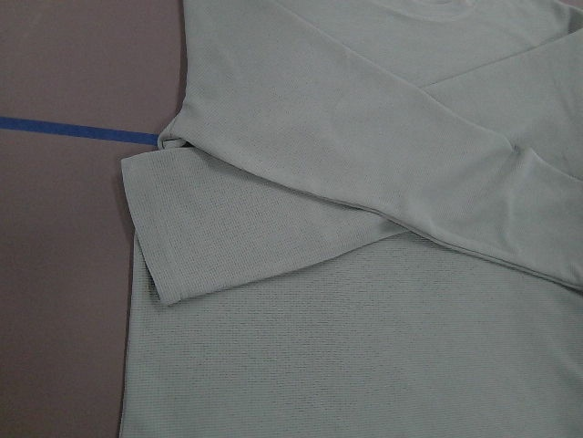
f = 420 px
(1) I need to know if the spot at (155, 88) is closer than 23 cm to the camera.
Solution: nope
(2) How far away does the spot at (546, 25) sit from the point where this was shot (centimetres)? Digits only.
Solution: 52.1
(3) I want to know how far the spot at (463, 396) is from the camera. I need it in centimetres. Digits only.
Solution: 38.0
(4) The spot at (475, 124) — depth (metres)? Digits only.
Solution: 0.451
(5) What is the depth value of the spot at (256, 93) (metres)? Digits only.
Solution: 0.392
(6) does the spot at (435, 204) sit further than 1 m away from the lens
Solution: nope
